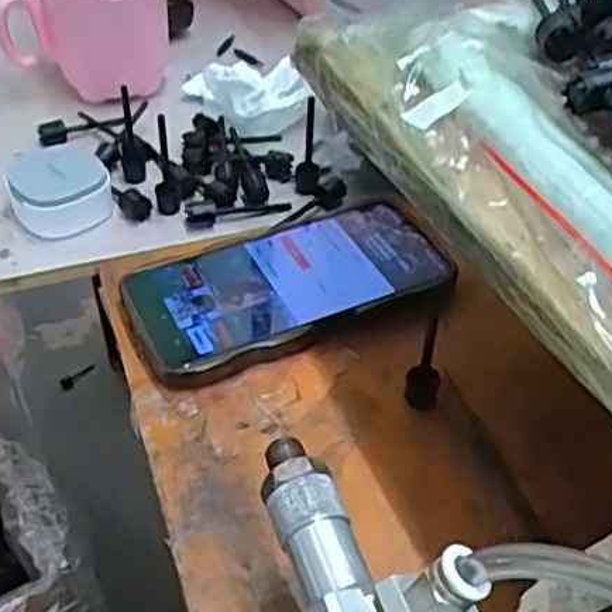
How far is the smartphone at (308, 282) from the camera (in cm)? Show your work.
Edges: (133, 337), (437, 246)
Real size parallel to the image plane ≈ 16.5 cm
Size in pixels = √((437 − 133)² + (337 − 246)²) = 317 px
Focal length ≈ 810 px
Depth = focal length × real size ÷ size in pixels = 810 × 16.5 ÷ 317 = 42.2 cm
